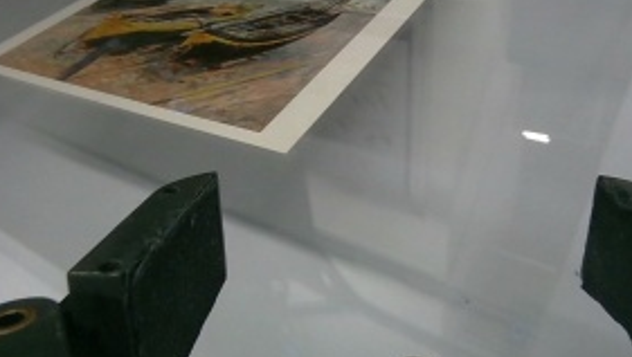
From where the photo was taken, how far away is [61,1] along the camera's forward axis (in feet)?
1.194

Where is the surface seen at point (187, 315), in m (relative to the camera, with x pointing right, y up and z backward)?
(-0.020, -0.022, -0.081)

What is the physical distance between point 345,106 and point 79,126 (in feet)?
0.490

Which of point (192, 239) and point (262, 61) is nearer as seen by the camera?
point (192, 239)

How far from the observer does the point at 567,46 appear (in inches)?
7.12

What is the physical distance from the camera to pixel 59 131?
0.273 meters

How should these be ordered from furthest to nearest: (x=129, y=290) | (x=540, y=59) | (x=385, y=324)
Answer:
(x=540, y=59)
(x=385, y=324)
(x=129, y=290)

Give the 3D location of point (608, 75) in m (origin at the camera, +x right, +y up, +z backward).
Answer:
(0.106, 0.038, -0.168)

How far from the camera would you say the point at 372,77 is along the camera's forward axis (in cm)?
21.1

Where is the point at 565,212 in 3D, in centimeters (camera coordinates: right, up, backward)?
(7.9, -1.1, -14.8)

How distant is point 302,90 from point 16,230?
167mm

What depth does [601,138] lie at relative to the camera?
0.513ft

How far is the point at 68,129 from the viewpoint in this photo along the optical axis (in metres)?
0.271

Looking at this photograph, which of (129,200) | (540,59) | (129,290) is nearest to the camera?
(129,290)

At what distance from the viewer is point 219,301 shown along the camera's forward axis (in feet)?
0.584

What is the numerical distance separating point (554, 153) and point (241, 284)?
0.118 metres

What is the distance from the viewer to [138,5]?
0.234m

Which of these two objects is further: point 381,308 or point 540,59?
point 540,59

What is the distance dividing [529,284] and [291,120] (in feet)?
0.282

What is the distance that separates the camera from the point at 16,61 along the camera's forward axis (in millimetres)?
221

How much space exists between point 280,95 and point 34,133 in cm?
19.0

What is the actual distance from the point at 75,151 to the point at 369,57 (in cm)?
17.1

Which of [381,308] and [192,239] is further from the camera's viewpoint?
[381,308]
